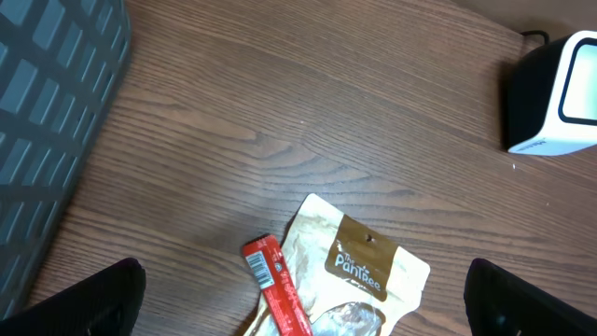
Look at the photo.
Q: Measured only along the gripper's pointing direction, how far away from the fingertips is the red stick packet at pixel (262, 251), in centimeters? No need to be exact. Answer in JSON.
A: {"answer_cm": 15}
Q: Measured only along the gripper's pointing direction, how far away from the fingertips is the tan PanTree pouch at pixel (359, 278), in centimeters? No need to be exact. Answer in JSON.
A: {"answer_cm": 14}
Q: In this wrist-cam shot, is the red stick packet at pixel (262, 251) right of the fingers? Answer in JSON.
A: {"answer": false}
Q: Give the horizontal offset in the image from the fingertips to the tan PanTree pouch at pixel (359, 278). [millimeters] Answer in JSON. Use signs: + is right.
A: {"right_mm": 57}
